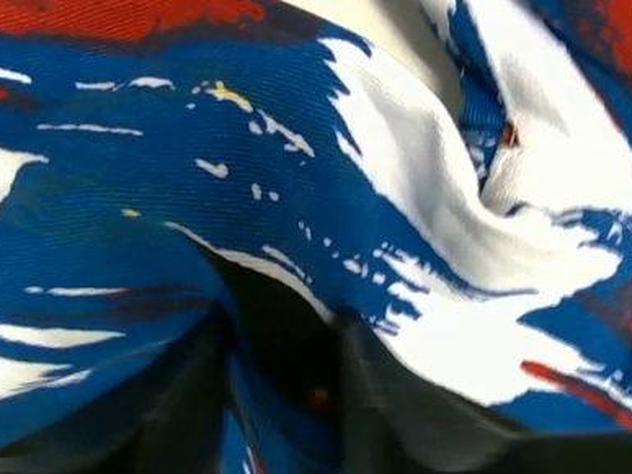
1. How long would a straight line from point (381, 85) to point (458, 263) be? Give it in millimeters.
45
2. Give me the depth of point (381, 85). Give it in millimeters.
143
3. What depth would a depth sensor at the camera report for point (458, 263)? Give it in millimeters.
152
